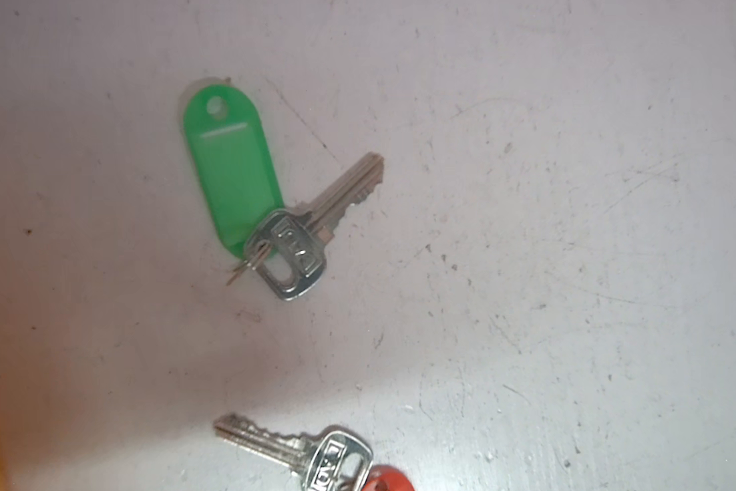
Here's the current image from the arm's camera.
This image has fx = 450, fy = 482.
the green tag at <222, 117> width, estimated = 2 centimetres
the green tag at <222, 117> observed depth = 13 centimetres
